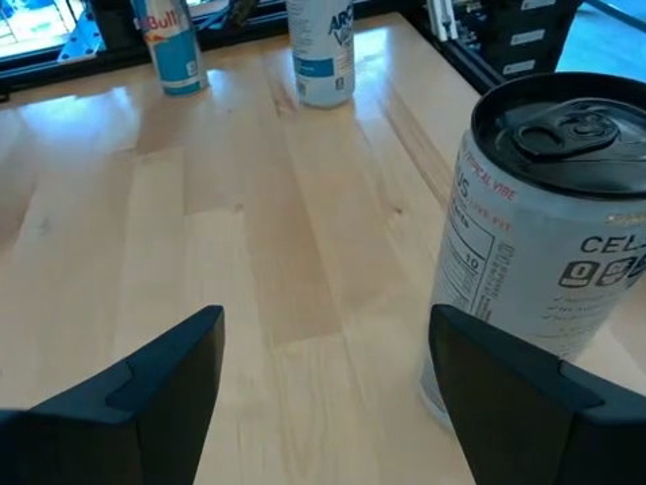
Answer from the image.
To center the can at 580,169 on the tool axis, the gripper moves 6 centimetres to the right and 4 centimetres up.
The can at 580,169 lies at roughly 10 centimetres from the camera.
